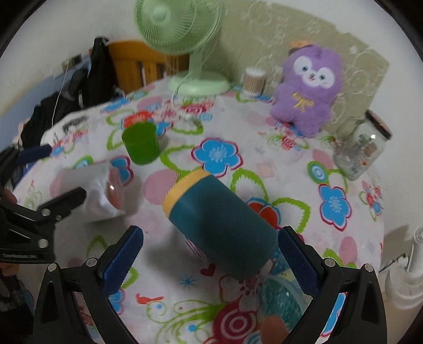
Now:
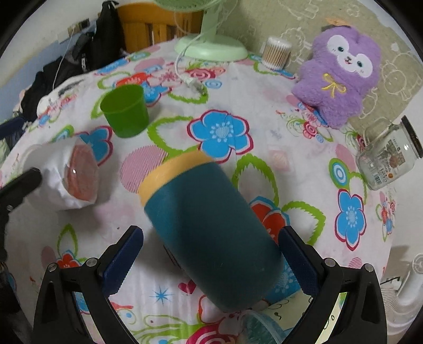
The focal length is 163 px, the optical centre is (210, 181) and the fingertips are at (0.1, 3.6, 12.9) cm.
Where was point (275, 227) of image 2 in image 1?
[269, 217]
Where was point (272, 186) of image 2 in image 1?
[261, 188]
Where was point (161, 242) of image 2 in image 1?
[184, 239]
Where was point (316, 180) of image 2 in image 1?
[298, 180]
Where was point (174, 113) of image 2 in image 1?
[179, 143]
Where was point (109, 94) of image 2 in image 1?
[127, 130]
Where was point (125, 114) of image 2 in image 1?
[142, 145]
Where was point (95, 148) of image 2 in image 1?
[120, 173]
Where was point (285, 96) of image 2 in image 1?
[265, 119]
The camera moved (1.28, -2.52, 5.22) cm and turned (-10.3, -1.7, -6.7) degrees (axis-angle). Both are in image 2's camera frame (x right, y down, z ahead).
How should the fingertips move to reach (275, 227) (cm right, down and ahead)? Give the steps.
In image 1: (269, 217)
Lens distortion: small
Without the rotation = (269, 217) rotated by (10.3, 1.7, 6.7) degrees = (270, 194)
Shift in y = 194 - 227 = -33 px
Pixels from centre = 194 - 181 = 13 px
Depth = (focal length * move down - pixels from centre * move ahead) / shift = (163 * (-2.52) - 13 * 5.22) / (-33) = (-410.76 - 67.86) / (-33) = -478.62 / (-33) = 14.5 cm
Right of the camera ≈ 6.4 cm
Down from the camera ≈ 4.4 cm
Offset = (right, down, depth) - fingertips = (6.4, 4.4, 14.5) - (0.1, 3.6, 12.9) = (6.3, 0.8, 1.6) cm
Between the fingers? no
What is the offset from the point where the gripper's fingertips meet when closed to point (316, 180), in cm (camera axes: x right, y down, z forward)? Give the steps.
In image 1: (298, 180)
Lens distortion: too large to triangulate
Estimated depth ≈ 17.8 cm
Right of the camera ≈ 13.7 cm
Down from the camera ≈ -0.2 cm
Offset = (right, down, depth) - fingertips = (13.7, -0.2, 17.8) - (0.1, 3.6, 12.9) = (13.6, -3.8, 4.9) cm
Between the fingers? no
